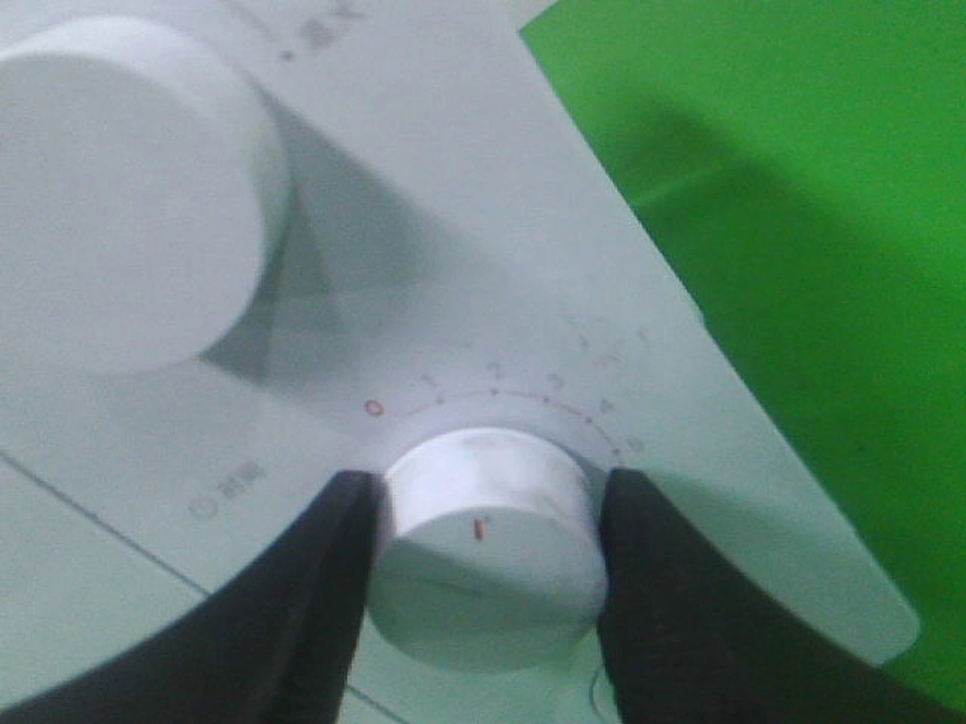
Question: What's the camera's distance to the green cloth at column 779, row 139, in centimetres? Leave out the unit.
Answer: 37.9

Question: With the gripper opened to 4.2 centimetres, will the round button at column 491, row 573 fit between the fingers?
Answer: yes

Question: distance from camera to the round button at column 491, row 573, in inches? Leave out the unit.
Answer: 4.2

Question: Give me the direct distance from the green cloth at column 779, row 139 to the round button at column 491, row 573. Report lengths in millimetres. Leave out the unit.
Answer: 336

